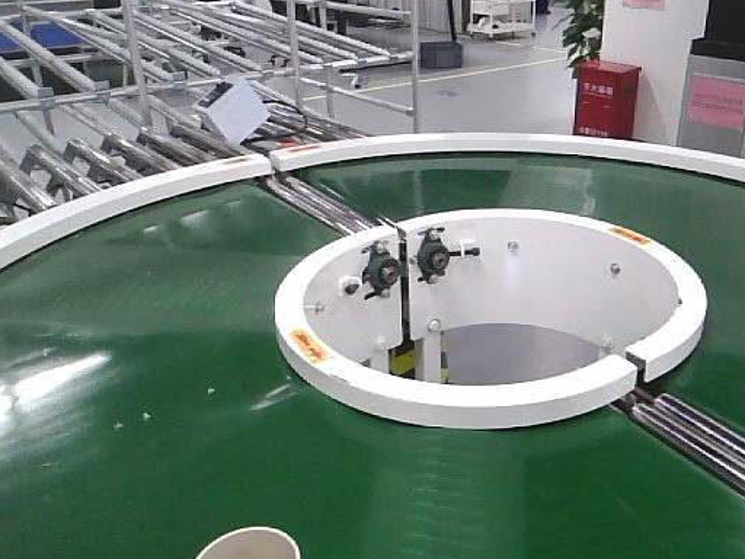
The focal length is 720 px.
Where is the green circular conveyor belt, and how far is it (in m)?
(150, 405), 0.881 m
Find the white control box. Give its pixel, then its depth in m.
(237, 109), 2.047 m
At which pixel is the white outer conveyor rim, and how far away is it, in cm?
(18, 235), 124.0 cm
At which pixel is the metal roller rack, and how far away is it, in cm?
(136, 58), 223.2 cm
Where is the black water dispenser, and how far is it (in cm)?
(725, 123), 332.0 cm
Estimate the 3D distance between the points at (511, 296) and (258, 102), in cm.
111.6
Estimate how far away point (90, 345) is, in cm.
99.3
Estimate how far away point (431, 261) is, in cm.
129.1
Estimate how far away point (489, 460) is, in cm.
77.7
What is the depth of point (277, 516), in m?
0.713
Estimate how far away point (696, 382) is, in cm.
92.2
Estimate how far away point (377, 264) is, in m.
1.220
